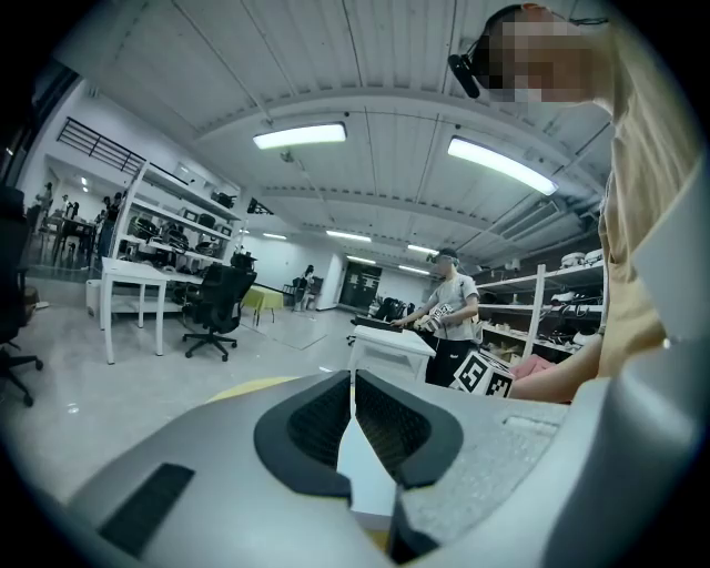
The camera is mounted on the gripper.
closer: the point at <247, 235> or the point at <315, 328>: the point at <315, 328>
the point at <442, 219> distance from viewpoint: 9ft
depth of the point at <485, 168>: 5ft
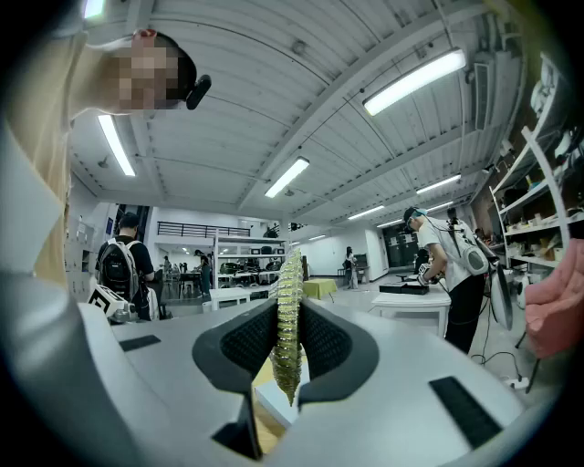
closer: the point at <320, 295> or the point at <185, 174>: the point at <185, 174>
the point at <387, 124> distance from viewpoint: 5ft
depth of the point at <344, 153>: 7ft
